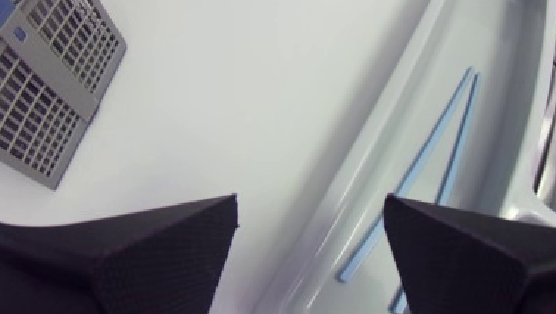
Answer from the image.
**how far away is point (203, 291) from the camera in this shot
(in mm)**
91

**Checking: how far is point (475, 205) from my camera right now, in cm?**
18

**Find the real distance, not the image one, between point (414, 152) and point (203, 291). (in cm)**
16

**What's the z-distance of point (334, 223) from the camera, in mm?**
155

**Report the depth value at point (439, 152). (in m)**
0.20

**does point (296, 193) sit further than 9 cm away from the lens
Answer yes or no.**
Yes

